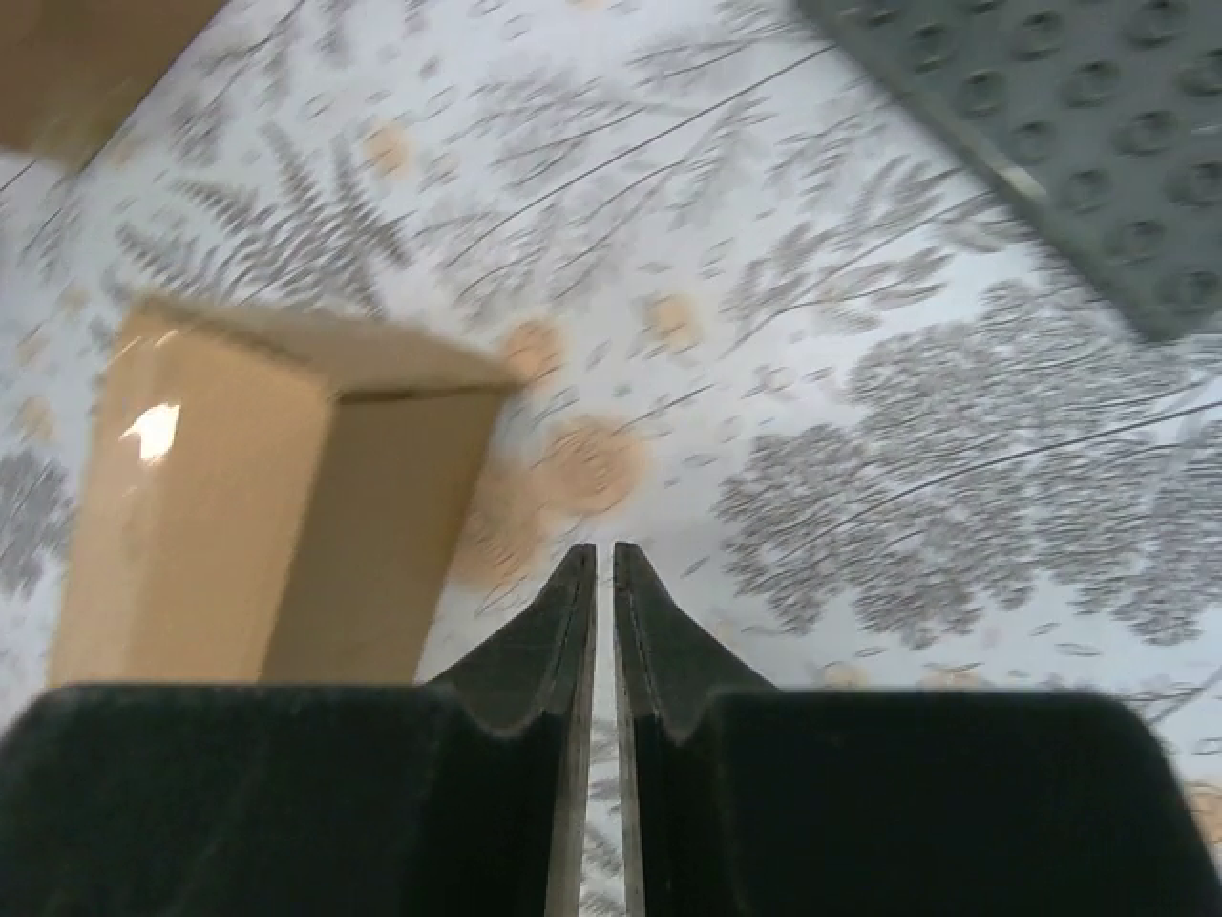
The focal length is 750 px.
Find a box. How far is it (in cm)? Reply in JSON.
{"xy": [287, 463], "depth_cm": 15.0}
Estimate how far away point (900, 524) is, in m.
0.206
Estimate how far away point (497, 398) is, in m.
0.228
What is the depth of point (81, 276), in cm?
27.7
